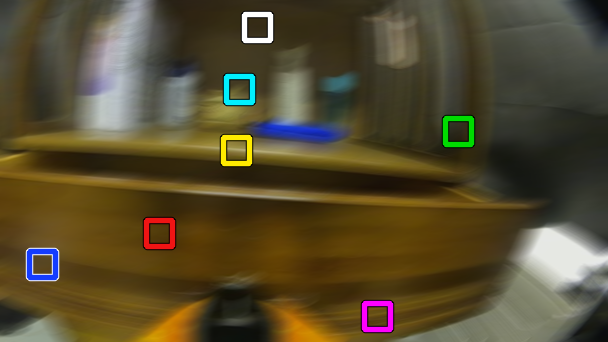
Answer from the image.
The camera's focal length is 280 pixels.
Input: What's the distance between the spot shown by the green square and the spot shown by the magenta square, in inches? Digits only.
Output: 10.6
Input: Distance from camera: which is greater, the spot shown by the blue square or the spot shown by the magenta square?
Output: spot shown by the magenta square
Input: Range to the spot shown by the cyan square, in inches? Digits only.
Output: 21.9
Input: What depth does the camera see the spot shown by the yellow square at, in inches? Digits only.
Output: 9.8
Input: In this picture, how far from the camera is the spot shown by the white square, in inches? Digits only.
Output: 21.1
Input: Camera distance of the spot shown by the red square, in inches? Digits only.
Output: 5.6
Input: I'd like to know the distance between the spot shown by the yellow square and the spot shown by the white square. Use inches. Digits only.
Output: 17.8
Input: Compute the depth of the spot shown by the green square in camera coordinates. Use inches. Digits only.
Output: 12.6
